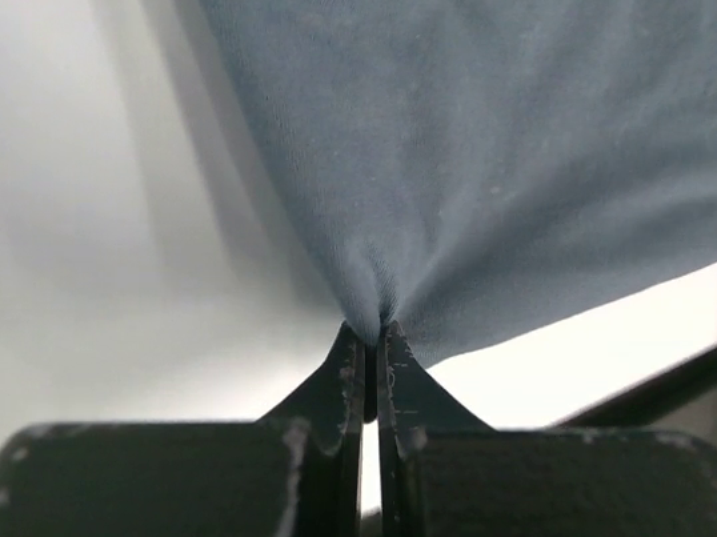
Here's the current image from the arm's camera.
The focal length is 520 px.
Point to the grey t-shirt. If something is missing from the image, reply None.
(507,120)
